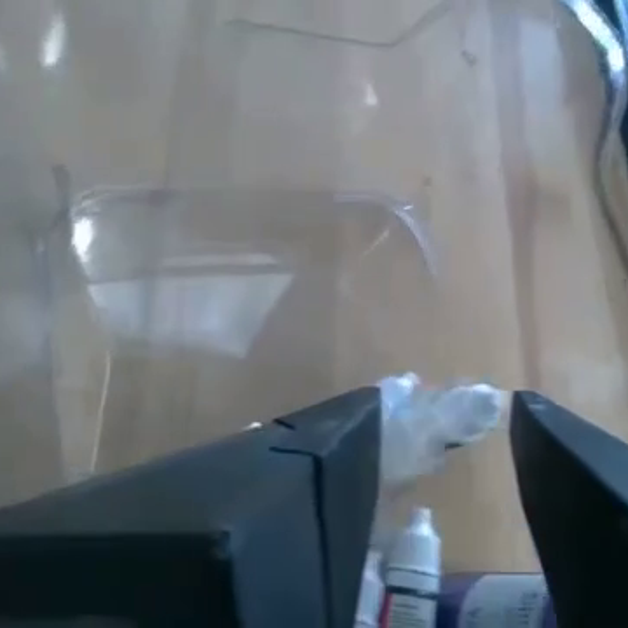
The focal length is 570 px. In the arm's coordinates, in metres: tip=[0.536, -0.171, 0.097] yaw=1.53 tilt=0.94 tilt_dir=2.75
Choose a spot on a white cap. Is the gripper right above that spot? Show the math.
White cap: pixel (414, 555)
Spot straight below the gripper: (310, 493)
Error right in the picture: about 0.028 m
Error up in the picture: about -0.019 m
Picture right, in the arm's axes = (cos(yaw), sin(yaw)) = (cos(1.53), sin(1.53)) = (0.041, 0.999)
Picture up, in the arm's axes = (-sin(yaw), cos(yaw)) = (-0.999, 0.041)
Move = error right * picture right + error up * picture up = 0.028 * (0.041, 0.999) + (-0.019) * (-0.999, 0.041) = (0.020, 0.027) m
Target = tip + move = (0.536, -0.171) + (0.020, 0.027) = (0.556, -0.144) m
Length of the move = sqrt(0.020^2 + 0.027^2) = 0.034 m
Lined up (within 0.02 m)? 0.034 >= 0.02, so no
